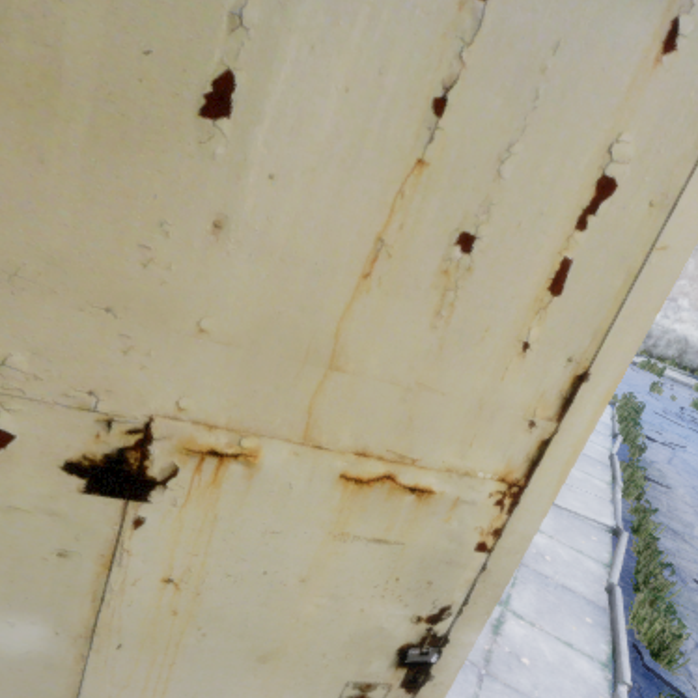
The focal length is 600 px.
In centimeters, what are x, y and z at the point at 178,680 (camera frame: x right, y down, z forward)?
(-57, 110, 187)

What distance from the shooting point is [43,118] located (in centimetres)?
123

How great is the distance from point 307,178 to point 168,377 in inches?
23.5

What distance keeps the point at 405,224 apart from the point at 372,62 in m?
0.37

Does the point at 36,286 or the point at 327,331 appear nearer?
the point at 36,286

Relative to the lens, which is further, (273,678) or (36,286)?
(273,678)

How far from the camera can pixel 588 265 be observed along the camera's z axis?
170cm

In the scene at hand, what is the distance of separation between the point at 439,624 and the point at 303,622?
50 centimetres

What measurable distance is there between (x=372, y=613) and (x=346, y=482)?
55cm

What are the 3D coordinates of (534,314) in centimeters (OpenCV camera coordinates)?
(51, -9, 171)

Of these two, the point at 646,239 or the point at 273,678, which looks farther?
the point at 273,678

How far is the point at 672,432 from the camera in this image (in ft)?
49.3

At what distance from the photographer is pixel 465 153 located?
1498mm

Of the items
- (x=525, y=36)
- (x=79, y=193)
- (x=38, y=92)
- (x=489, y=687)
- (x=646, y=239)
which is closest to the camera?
(x=38, y=92)

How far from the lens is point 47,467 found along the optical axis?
58.8 inches

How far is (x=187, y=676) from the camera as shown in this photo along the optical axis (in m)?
1.87

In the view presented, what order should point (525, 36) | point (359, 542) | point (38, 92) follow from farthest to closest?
1. point (359, 542)
2. point (525, 36)
3. point (38, 92)

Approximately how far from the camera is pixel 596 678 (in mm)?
5121

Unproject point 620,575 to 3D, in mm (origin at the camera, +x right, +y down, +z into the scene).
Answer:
(3146, 2674, 7054)

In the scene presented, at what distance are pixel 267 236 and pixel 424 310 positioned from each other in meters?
0.47

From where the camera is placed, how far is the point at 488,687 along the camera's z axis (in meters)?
4.51

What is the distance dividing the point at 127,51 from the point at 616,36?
1.11m

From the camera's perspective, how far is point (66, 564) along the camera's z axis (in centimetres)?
161
